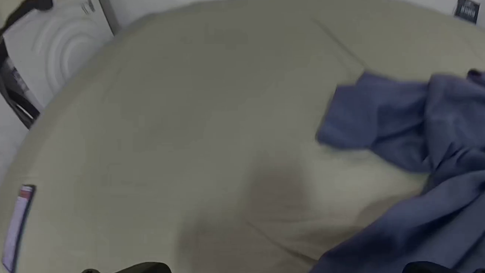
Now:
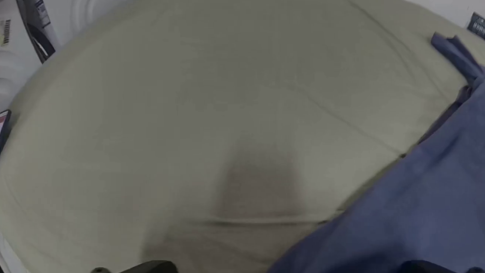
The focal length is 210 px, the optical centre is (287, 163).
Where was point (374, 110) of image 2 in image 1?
[331, 202]
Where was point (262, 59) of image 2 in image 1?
[202, 146]
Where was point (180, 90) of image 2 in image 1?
[129, 205]
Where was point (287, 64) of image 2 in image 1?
[228, 150]
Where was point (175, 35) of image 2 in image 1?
[128, 117]
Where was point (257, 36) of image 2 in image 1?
[202, 106]
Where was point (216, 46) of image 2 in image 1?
[160, 133]
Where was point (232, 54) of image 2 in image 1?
[174, 144]
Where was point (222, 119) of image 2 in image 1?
[163, 244]
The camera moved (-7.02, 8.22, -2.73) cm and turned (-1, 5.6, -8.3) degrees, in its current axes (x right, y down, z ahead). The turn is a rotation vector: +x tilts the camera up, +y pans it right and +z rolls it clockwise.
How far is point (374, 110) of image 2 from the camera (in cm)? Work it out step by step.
In image 1: (331, 202)
Lens distortion: too large to triangulate
Depth by eye ≈ 18.9 cm
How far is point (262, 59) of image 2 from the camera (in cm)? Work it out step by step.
In image 1: (202, 146)
Lens distortion: too large to triangulate
Depth by eye ≈ 21.2 cm
